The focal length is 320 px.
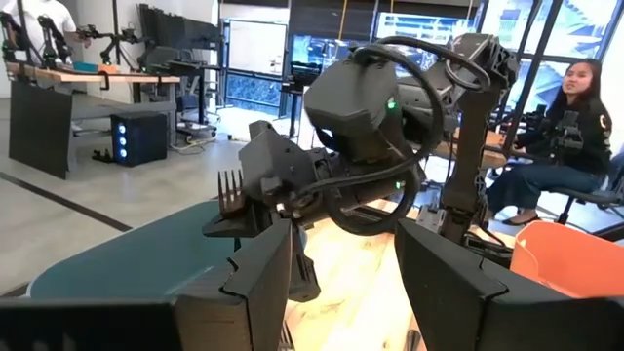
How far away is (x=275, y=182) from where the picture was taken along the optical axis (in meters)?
0.225

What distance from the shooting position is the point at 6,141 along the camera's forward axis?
303.2cm

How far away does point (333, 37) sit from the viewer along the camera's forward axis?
4555 millimetres

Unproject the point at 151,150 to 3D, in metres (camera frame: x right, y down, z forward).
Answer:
(-1.596, -0.272, 3.064)

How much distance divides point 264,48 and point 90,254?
5.132 m

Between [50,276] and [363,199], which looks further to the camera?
[50,276]

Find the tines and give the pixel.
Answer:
(231, 187)

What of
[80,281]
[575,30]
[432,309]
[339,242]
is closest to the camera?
[432,309]

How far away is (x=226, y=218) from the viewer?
31.0 cm

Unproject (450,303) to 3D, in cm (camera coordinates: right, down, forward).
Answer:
(3.1, 2.8, 7.1)

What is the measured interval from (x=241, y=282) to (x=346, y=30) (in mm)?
4911

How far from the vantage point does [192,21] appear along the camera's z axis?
3.502 metres

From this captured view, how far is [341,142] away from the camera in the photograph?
0.775 ft

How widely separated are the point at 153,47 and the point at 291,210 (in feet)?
12.956

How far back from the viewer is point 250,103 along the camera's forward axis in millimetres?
5299

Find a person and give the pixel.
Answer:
(575,107)

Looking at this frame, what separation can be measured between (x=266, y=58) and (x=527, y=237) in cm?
500.5

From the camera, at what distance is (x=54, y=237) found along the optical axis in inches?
71.79
